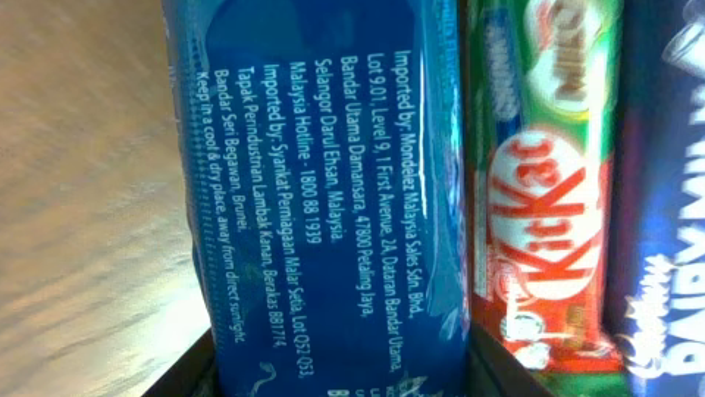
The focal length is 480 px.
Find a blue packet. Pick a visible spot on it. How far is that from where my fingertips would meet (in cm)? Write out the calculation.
Where the fingertips would meet: pixel (336, 361), depth ≈ 9.5 cm
Blue packet: pixel (310, 6), depth ≈ 6.3 cm
Ahead = object depth − fingertip depth = 6.3 − 9.5 = -3.2 cm
Right of the fingertips ≈ -0.3 cm
Down from the fingertips ≈ -5.8 cm
Total distance = √(ahead² + right² + down²) = √((-3.2)² + (-0.3)² + (-5.8)²) = 6.6 cm
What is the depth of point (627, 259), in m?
0.12
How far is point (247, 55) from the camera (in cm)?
6.4
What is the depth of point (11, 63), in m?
0.11
